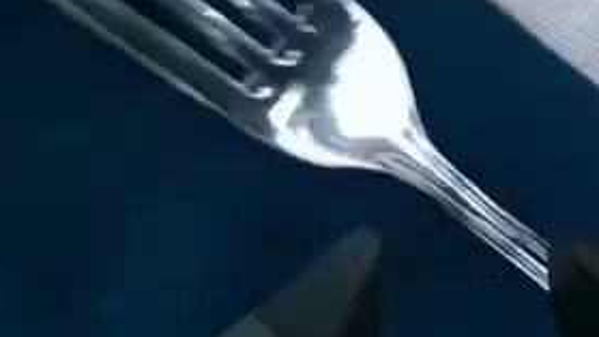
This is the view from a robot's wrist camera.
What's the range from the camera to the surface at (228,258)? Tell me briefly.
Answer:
Maybe 121 millimeters.
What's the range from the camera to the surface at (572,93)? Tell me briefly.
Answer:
Maybe 118 millimeters.
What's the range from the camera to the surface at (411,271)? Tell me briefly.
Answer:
Maybe 120 millimeters.
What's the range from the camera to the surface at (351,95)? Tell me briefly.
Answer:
Maybe 118 millimeters.
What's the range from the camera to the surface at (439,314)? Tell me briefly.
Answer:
Maybe 120 millimeters.
